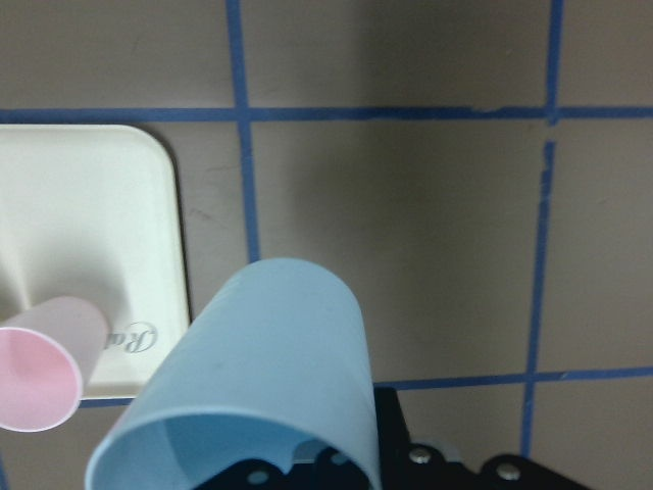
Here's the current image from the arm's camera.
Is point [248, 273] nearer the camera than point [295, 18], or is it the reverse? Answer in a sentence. Point [248, 273] is in front.
